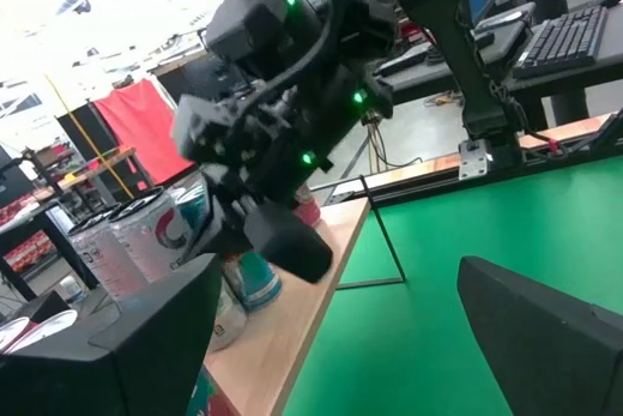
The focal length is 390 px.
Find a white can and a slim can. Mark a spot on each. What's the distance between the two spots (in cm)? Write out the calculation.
White can: at (149, 225), depth ≈ 31.9 cm
Slim can: at (231, 314), depth ≈ 37.2 cm
Gap across the image ≈ 10.5 cm
Depth gap = 37.2 - 31.9 = 5.3 cm
Distance = √(gap across the image² + depth gap²) = √(10.5² + 5.3²) = 11.8 cm
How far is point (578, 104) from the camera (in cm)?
165.5
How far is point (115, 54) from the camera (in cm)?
503.4
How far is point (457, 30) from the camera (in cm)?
53.7
